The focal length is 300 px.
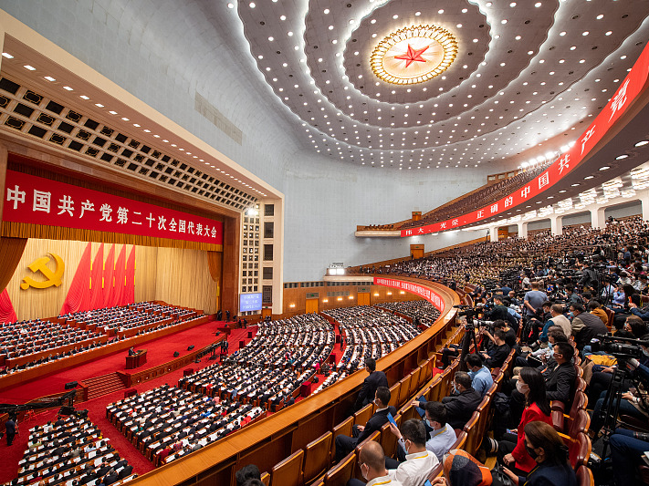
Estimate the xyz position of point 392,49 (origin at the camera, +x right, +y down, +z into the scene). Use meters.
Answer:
(2.84, -7.93, 12.29)

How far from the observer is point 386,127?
60.7ft

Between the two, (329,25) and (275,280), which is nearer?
(329,25)

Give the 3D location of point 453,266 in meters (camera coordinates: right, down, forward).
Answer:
(8.74, 1.60, 20.09)

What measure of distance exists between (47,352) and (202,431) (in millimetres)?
8355

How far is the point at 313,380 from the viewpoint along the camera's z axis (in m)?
9.32

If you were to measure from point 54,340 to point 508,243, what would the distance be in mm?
25733

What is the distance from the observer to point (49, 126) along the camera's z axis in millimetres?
8428

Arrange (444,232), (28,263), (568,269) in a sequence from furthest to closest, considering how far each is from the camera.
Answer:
1. (444,232)
2. (28,263)
3. (568,269)

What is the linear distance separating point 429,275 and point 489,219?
193 inches

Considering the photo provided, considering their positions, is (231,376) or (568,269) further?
(231,376)

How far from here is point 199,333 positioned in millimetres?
16254

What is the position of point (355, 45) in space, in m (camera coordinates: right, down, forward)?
(1.23, -7.66, 11.66)

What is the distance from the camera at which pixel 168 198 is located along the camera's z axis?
1353 cm

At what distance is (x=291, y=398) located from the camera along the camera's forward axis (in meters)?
7.90

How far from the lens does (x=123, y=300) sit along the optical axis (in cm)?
2068

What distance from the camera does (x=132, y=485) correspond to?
2.16m

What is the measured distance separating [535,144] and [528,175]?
8133mm

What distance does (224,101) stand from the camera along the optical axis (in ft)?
43.9

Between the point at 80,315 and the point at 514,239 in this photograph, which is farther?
the point at 514,239

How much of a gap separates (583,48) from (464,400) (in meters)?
14.9

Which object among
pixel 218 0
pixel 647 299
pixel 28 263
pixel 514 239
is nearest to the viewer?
pixel 647 299

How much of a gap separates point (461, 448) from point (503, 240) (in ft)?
83.4
